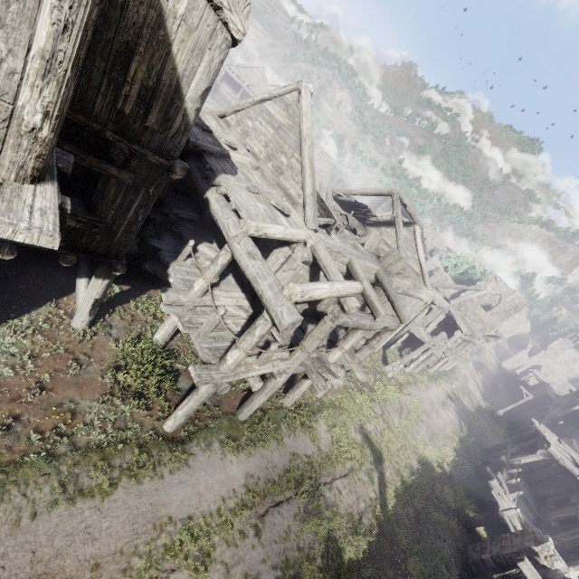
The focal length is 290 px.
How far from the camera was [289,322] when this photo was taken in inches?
240

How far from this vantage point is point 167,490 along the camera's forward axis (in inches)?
260

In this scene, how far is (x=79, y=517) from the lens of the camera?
5.43 meters

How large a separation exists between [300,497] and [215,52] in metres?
11.1

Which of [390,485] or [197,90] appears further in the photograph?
[390,485]

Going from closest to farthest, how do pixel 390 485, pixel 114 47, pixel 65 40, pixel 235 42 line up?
pixel 65 40 → pixel 114 47 → pixel 235 42 → pixel 390 485

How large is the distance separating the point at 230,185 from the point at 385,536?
13.1 meters

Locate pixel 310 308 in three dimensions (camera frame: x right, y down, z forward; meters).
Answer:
(0.83, 0.72, 11.24)

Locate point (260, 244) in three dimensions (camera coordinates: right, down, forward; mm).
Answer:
(-2169, -3304, 21359)

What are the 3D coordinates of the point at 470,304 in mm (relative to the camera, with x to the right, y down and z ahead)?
(17632, 1451, 28141)

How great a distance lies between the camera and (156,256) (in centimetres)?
914

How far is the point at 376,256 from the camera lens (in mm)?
14453

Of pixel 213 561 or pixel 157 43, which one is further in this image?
pixel 213 561

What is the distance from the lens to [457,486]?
16047 millimetres

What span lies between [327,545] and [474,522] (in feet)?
34.6

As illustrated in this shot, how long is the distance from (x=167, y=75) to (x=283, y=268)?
5.51 metres

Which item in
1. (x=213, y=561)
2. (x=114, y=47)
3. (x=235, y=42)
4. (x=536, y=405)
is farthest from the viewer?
(x=536, y=405)

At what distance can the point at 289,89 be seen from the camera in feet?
33.7

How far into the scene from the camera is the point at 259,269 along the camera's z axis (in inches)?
269

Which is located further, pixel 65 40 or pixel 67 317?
pixel 67 317

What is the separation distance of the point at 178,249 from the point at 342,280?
5303 millimetres

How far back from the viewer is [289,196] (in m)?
9.71

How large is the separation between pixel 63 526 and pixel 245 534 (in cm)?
396
